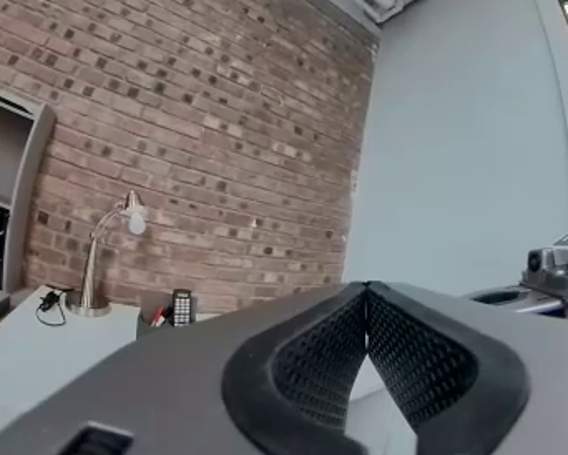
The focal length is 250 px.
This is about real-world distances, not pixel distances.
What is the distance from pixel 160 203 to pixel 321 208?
28.81 inches

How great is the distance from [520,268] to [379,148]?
0.92 meters

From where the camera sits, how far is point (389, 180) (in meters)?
1.16

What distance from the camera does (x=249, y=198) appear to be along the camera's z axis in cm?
113.4

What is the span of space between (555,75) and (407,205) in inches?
32.64

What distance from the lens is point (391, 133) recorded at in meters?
1.17

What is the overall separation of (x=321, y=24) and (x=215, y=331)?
1.63 metres

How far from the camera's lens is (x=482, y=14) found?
0.66 meters

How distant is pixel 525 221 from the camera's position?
57.2cm

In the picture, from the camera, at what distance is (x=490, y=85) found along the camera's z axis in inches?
26.32

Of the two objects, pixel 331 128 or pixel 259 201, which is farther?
pixel 331 128

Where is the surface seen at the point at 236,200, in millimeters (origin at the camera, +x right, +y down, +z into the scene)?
(-203, -113, 1111)

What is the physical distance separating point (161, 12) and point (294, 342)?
132.6cm

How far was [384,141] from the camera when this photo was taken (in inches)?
47.67

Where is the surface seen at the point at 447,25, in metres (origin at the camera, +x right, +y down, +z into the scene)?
(0.811, -1.066, 0.851)

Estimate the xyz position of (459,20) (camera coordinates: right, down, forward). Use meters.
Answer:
(0.845, -1.060, 0.786)

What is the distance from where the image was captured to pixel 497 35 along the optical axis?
2.005ft

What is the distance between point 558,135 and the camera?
45.1 cm

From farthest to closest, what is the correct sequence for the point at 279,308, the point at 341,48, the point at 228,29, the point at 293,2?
1. the point at 341,48
2. the point at 293,2
3. the point at 228,29
4. the point at 279,308

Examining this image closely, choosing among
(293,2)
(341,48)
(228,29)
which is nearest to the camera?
(228,29)

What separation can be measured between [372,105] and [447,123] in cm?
58.5

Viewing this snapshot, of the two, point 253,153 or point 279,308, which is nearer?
point 279,308
